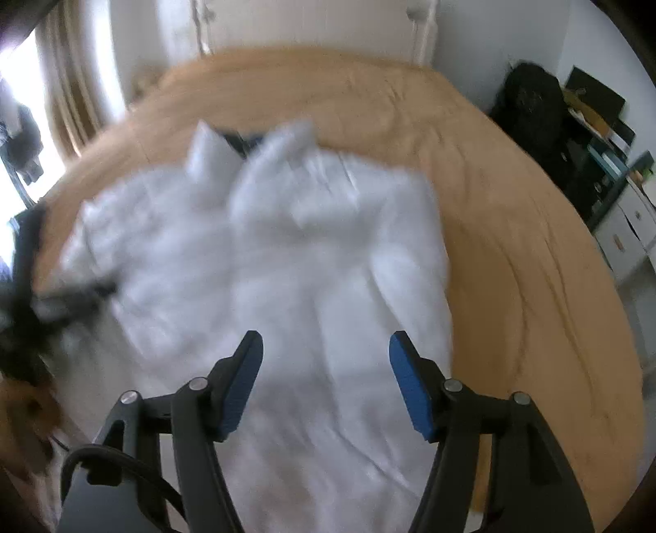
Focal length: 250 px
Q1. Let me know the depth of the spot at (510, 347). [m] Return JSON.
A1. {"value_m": 0.158}

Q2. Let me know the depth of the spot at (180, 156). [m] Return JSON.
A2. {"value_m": 0.304}

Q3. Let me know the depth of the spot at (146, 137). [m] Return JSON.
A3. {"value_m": 0.367}

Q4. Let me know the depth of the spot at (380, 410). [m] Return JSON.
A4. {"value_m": 0.131}

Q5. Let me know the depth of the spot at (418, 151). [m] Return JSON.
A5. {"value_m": 0.319}

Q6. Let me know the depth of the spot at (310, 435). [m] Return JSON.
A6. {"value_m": 0.124}

